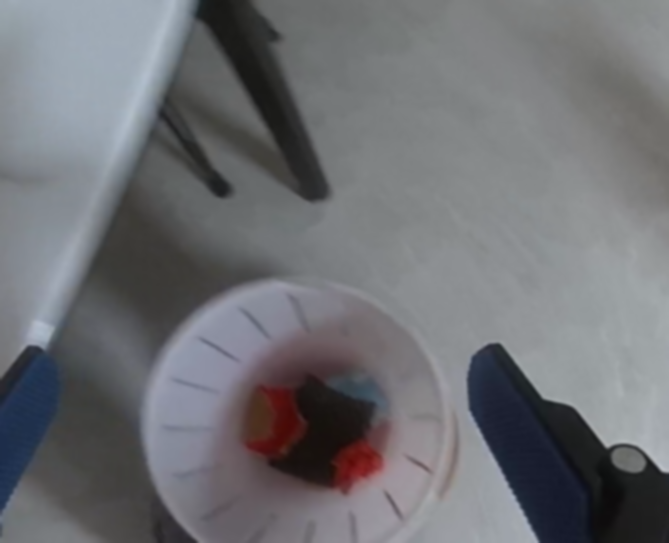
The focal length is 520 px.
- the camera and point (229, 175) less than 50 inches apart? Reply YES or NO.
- YES
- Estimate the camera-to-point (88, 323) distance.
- 38.9 inches
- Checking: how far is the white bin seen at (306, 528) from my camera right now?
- 18.1 inches
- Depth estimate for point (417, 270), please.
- 38.0 inches
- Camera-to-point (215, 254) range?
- 39.6 inches
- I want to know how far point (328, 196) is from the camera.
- 40.1 inches
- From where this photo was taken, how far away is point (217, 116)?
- 43.1 inches
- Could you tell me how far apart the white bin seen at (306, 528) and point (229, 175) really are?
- 30.3 inches
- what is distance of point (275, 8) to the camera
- 46.2 inches
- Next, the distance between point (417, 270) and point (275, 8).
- 29.5 inches
